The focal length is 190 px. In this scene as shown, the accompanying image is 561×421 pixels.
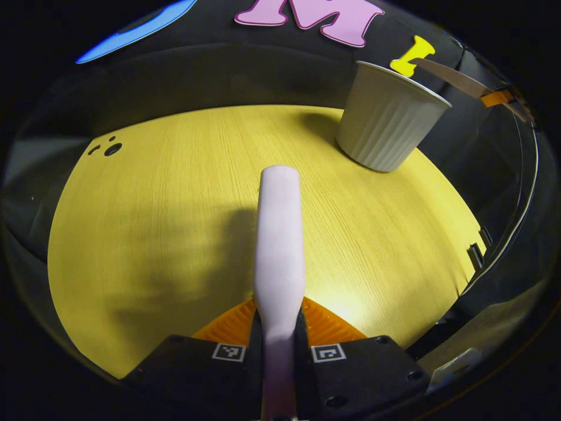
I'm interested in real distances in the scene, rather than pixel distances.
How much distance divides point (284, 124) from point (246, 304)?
15.42 inches

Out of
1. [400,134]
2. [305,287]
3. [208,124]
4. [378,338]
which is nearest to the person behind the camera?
[378,338]

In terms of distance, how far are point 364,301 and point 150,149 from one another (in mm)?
440

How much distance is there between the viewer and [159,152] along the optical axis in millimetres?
272

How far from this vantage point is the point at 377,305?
7.08 inches

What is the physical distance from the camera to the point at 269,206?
0.133m

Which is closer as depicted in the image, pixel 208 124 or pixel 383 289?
pixel 383 289

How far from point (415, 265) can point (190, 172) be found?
0.382 meters

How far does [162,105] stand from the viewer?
31.2cm

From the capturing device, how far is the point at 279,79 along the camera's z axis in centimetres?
35.6

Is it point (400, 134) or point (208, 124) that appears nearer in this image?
point (400, 134)

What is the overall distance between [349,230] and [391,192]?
147 millimetres

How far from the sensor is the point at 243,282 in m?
0.179

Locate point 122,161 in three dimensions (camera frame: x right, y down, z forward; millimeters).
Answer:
(-298, -109, 247)

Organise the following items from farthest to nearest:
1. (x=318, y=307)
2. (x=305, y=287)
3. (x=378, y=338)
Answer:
(x=305, y=287), (x=318, y=307), (x=378, y=338)

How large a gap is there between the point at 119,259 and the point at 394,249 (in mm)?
372

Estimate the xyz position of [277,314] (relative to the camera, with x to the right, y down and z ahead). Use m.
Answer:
(-0.002, 0.072, 0.098)

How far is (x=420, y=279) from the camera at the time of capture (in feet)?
0.682

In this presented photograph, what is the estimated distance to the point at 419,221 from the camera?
0.278m

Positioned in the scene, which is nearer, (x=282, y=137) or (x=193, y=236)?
(x=193, y=236)

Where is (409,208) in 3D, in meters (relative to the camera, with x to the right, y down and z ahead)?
(0.242, -0.006, 0.291)

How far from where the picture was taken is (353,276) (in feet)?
0.656

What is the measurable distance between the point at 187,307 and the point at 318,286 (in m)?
0.143
